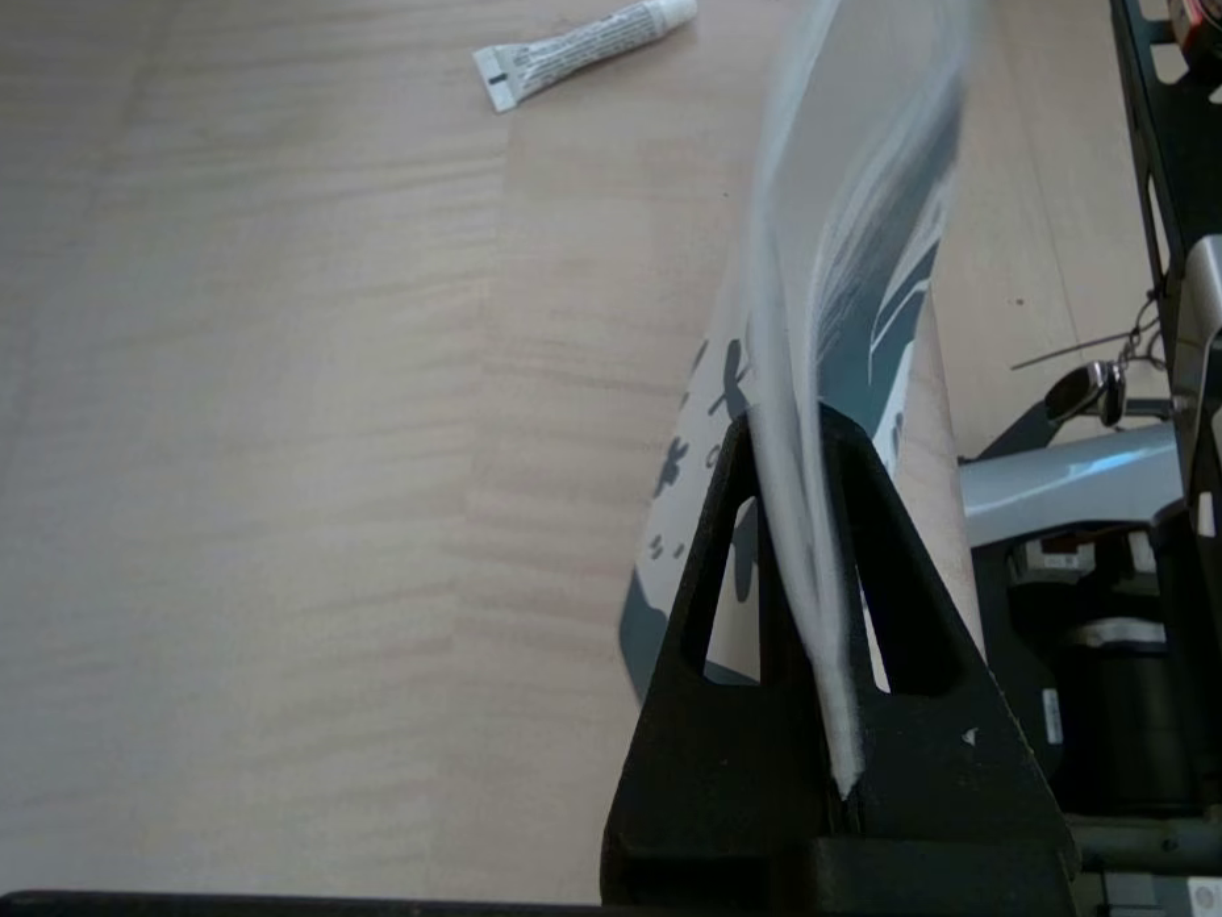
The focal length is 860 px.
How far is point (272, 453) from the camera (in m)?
0.229
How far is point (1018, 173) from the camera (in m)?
1.255
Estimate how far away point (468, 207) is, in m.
0.261
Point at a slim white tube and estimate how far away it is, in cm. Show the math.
Location: (522, 66)
Endpoints: (486, 82), (694, 13)
Apparent size = sqrt((694 - 486)^2 + (82 - 13)^2) = 219 px
Actual size: about 7.3 cm
Depth = focal length * actual size / apparent size = 860 * 7.3 / 219 = 28.7 cm
